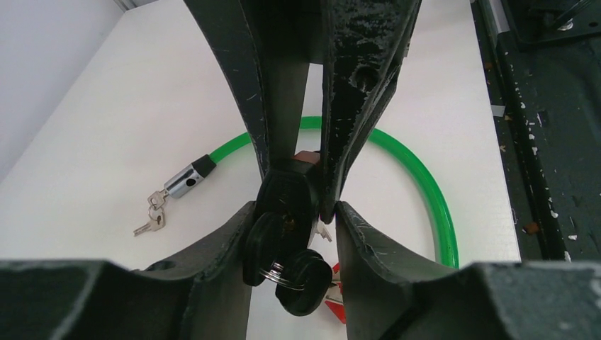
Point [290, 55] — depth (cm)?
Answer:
That's 12.5 cm.
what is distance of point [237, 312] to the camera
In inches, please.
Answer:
Around 3.6 in.
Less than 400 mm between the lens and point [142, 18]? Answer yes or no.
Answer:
no
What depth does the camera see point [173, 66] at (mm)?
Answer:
About 499 mm from the camera.
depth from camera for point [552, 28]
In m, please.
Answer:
Maybe 0.280 m.
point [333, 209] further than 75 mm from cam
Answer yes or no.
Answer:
yes
